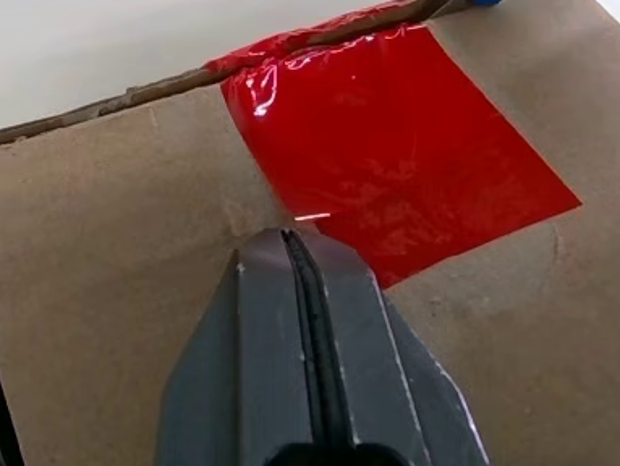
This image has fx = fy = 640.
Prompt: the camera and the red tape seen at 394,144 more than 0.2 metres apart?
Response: no

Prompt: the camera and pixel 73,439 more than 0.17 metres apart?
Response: no

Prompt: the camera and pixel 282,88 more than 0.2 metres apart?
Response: no

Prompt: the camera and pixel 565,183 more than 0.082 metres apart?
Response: yes

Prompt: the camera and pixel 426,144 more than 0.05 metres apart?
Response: yes

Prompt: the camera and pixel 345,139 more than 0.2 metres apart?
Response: no

